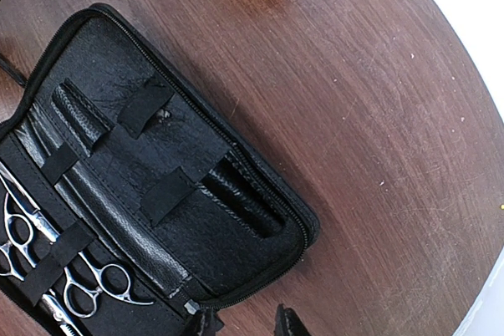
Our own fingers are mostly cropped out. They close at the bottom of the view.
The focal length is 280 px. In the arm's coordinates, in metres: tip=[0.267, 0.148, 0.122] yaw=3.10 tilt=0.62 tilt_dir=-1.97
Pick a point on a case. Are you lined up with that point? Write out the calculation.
Case: at (148, 184)
Spot straight below the gripper: (211, 273)
Offset right in the image: about -0.042 m
Offset up in the image: about 0.059 m
Image right, in the arm's axes = (cos(yaw), sin(yaw)) = (cos(3.10), sin(3.10)) = (-0.999, 0.042)
Image up, in the arm's axes = (-sin(yaw), cos(yaw)) = (-0.042, -0.999)
Move = offset right * image right + offset up * image up = -0.042 * (-0.999, 0.042) + 0.059 * (-0.042, -0.999) = (0.039, -0.061) m
New position = tip + move = (0.267, 0.148) + (0.039, -0.061) = (0.306, 0.087) m
Distance to move = sqrt(0.039^2 + (-0.061)^2) = 0.072 m
Lined up (within 0.02 m)? 0.072 >= 0.02, so no
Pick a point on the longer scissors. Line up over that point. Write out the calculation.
Longer scissors: at (33, 216)
Spot straight below the gripper: (211, 273)
Offset right in the image: about -0.132 m
Offset up in the image: about 0.035 m
Image right, in the arm's axes = (cos(yaw), sin(yaw)) = (cos(3.10), sin(3.10)) = (-0.999, 0.042)
Image up, in the arm's axes = (-sin(yaw), cos(yaw)) = (-0.042, -0.999)
Move = offset right * image right + offset up * image up = -0.132 * (-0.999, 0.042) + 0.035 * (-0.042, -0.999) = (0.130, -0.041) m
New position = tip + move = (0.267, 0.148) + (0.130, -0.041) = (0.397, 0.107) m
Distance to move = sqrt(0.130^2 + (-0.041)^2) = 0.136 m
Lined up before the move (within 0.02 m)? 0.136 >= 0.02, so no
